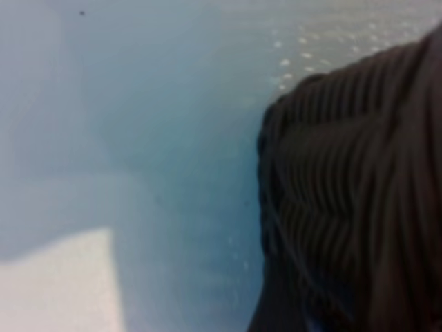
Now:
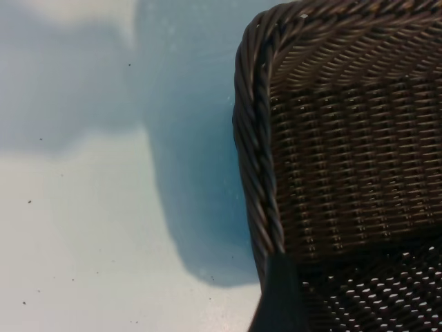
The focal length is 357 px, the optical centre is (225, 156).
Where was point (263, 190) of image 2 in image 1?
moved
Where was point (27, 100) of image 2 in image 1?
out of view
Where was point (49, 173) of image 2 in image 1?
out of view
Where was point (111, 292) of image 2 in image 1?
out of view
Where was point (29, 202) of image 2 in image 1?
out of view
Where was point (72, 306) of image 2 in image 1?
out of view
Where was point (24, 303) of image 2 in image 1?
out of view
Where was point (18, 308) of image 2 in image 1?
out of view
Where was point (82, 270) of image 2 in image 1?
out of view
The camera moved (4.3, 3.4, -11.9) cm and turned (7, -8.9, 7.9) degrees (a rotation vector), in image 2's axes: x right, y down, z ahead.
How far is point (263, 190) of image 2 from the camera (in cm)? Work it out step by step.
Match in image 1: it moved, so can't triangulate
Depth by eye ≈ 11.2 cm
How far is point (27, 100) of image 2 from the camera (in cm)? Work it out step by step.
Match in image 1: out of view, so can't triangulate
Depth by eye ≈ 13.9 cm
